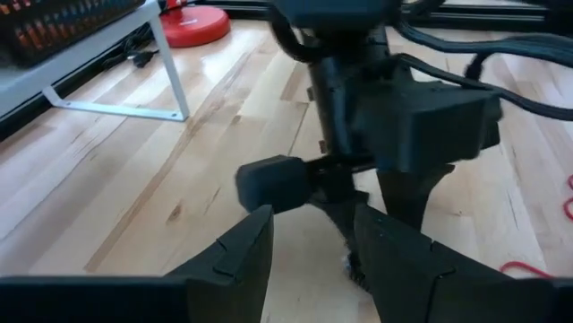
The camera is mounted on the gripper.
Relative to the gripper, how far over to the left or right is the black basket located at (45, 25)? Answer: 16.8 cm left
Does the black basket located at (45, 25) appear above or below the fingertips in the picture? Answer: above
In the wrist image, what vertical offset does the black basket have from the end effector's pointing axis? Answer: 7.6 cm up
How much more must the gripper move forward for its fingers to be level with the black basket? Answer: 10.8 cm
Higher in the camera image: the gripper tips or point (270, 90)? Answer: point (270, 90)
